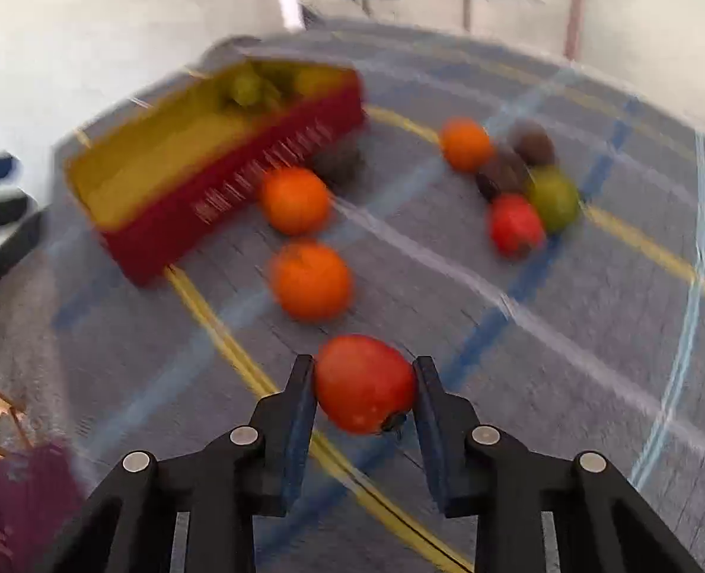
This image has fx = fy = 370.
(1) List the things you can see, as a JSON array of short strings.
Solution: ["black gripper fingers", "red round fruit", "orange fruits", "dark brown fruits", "green fruit", "red box with yellow interior", "grey cloth with coloured stripes"]
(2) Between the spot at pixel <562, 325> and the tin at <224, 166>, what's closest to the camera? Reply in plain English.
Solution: The spot at pixel <562, 325> and the tin at <224, 166> differ in depth, and the closer of them is the spot at pixel <562, 325>.
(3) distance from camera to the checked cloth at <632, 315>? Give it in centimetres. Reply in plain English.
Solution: The camera's distance to the checked cloth at <632, 315> comes out to 16.0 centimeters.
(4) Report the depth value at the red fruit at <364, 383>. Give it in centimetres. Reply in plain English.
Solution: The red fruit at <364, 383> has a depth from the camera of 9.7 centimeters.
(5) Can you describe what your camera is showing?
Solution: A black two-fingered gripper holds a red, tomato-like fruit over a grey striped cloth, with other round fruits and an open red box with a yellow interior beyond it.
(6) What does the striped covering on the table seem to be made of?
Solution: Woven fabric
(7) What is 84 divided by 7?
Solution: Twelve
